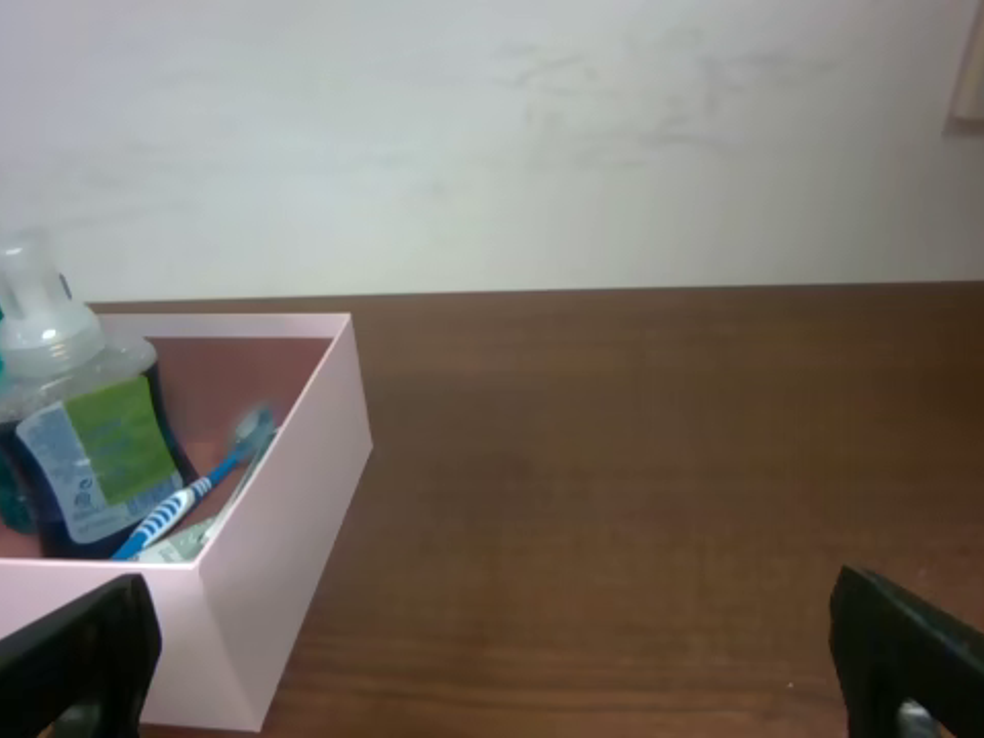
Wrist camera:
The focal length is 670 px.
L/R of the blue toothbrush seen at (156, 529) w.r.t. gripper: left
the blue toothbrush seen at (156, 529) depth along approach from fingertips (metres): 0.204
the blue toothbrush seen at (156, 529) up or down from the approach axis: down
